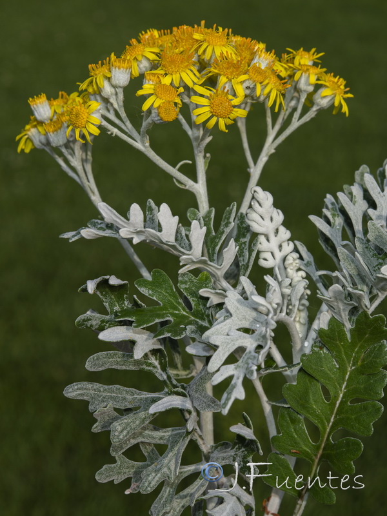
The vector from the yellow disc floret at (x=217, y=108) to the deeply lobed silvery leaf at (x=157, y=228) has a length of 34 mm.
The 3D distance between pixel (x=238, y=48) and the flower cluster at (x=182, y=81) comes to 18 mm.
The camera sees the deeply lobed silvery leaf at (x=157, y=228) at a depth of 236 mm.
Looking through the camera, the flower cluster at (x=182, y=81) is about 231 mm away.
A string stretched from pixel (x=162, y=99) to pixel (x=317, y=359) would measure 74 mm.
